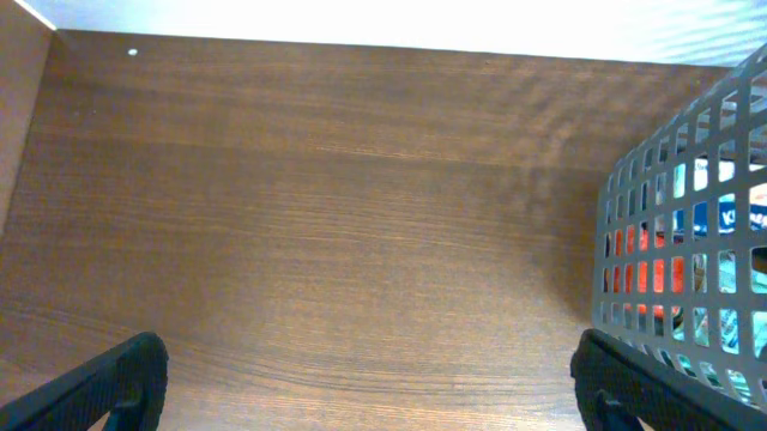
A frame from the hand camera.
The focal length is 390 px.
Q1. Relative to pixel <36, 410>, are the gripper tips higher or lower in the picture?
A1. higher

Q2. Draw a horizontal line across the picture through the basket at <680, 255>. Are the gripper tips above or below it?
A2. below

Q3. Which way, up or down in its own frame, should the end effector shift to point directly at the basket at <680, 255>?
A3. down

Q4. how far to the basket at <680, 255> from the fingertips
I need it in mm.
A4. about 280 mm

